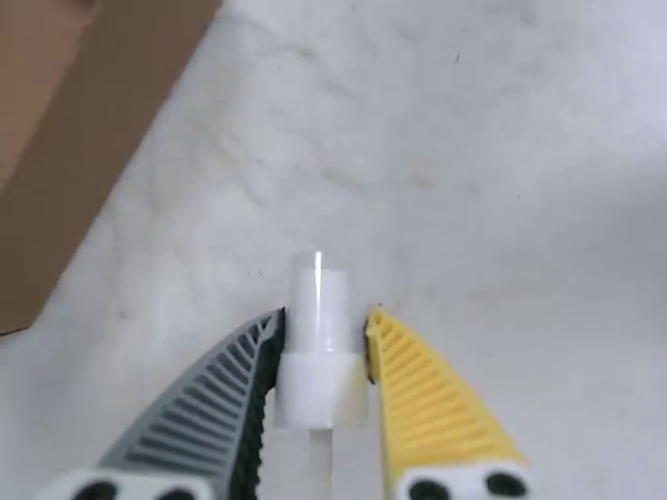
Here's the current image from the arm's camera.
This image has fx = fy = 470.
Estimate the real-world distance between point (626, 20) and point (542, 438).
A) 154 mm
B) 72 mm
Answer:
A
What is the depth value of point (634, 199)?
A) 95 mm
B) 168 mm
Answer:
B
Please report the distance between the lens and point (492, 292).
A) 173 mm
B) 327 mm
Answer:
A
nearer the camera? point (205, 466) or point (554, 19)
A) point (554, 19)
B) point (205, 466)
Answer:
B
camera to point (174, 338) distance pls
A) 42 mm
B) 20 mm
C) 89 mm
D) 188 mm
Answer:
D
